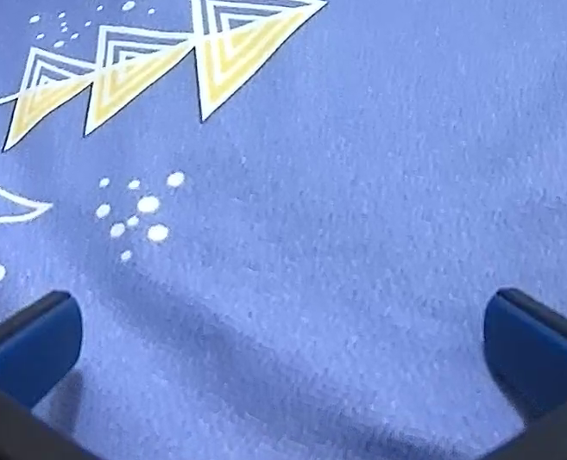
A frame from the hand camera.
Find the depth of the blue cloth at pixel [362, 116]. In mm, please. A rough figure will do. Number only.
206
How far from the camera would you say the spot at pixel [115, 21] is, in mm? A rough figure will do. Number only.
278
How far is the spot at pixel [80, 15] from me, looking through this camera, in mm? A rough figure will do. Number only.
288
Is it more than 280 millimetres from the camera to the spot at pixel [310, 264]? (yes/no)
No.
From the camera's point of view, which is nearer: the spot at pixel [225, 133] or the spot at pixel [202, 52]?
spot at pixel [225, 133]
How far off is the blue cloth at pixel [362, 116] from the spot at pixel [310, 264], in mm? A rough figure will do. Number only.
58
